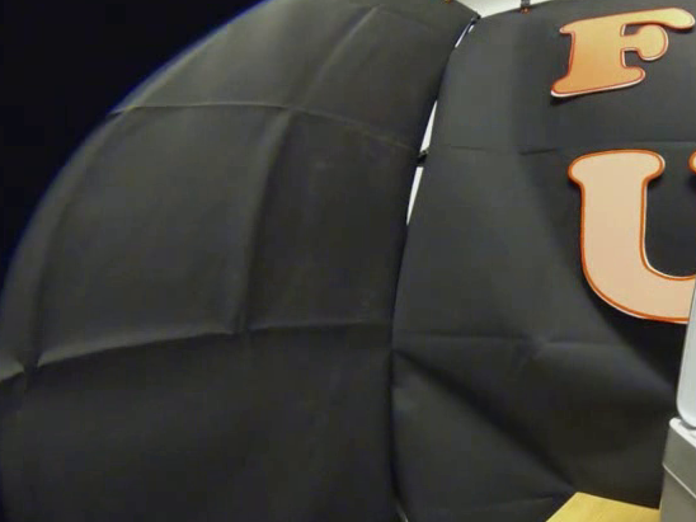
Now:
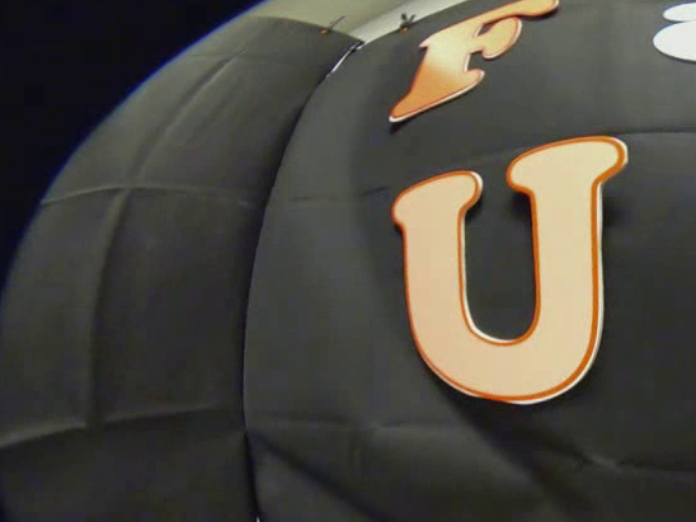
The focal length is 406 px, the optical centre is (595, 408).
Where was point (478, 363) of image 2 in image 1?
[649, 295]
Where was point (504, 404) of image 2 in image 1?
[667, 324]
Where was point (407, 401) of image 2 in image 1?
[581, 323]
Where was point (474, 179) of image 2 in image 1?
[658, 159]
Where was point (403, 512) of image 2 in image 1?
[555, 421]
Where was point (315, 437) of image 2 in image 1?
[474, 354]
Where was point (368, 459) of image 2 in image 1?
[531, 373]
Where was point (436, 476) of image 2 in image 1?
[599, 386]
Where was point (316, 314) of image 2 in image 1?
[488, 246]
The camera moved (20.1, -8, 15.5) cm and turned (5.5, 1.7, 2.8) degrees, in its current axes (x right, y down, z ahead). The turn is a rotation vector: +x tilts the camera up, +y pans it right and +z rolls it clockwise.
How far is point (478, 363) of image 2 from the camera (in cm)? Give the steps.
Same point in image 1: (649, 295)
Lens distortion: too large to triangulate
Depth ≈ 44.6 cm
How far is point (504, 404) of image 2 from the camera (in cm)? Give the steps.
Same point in image 1: (667, 324)
Lens distortion: too large to triangulate
Depth ≈ 45.3 cm
